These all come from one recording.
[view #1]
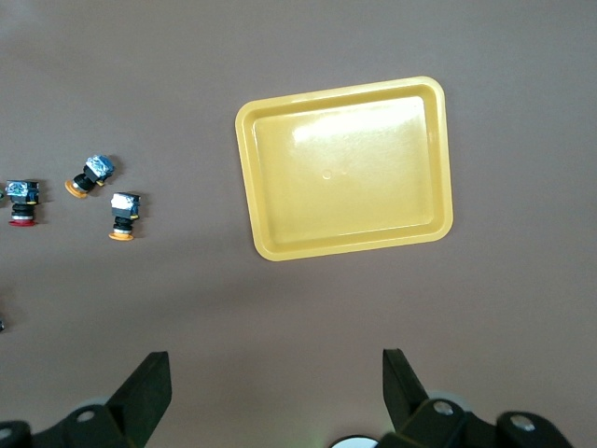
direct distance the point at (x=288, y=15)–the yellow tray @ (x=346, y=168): 26.2 cm
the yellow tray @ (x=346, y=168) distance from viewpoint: 61.4 cm
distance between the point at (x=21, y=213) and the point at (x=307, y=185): 49.9 cm
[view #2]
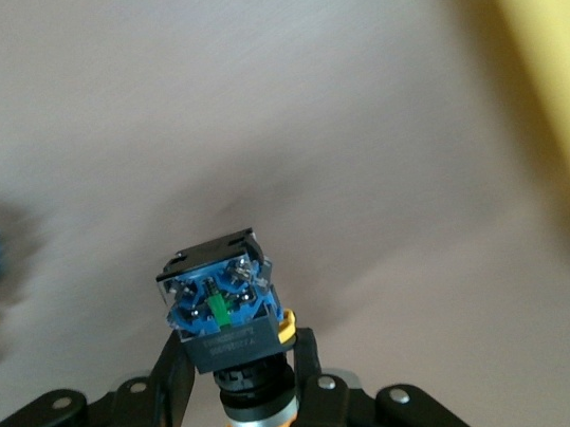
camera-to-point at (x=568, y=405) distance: 25.0 cm
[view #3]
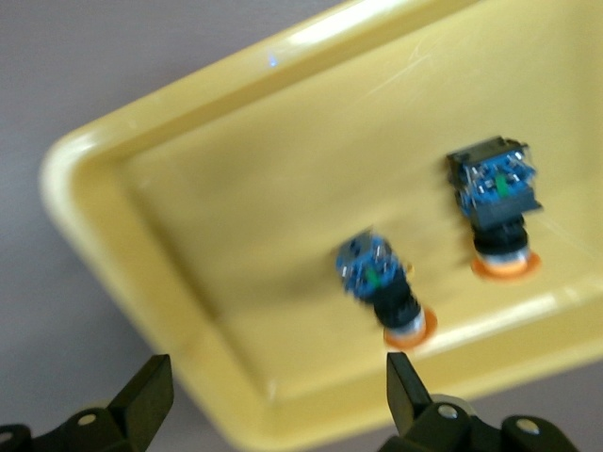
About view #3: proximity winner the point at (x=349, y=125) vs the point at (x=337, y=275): the point at (x=349, y=125)
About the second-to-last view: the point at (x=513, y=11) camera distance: 18.2 cm
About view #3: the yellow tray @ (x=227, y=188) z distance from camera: 22.1 cm
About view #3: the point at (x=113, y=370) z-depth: 27.8 cm
